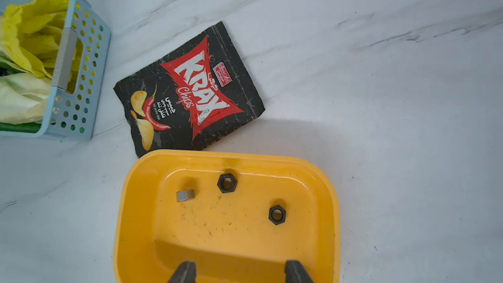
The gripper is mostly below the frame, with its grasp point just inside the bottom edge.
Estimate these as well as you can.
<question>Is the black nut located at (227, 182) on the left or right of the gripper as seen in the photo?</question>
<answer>left</answer>
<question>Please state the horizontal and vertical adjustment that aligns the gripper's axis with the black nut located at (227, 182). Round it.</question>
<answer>0.02 m to the left, then 0.09 m down</answer>
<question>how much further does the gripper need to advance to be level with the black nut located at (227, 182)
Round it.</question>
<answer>around 0.19 m</answer>
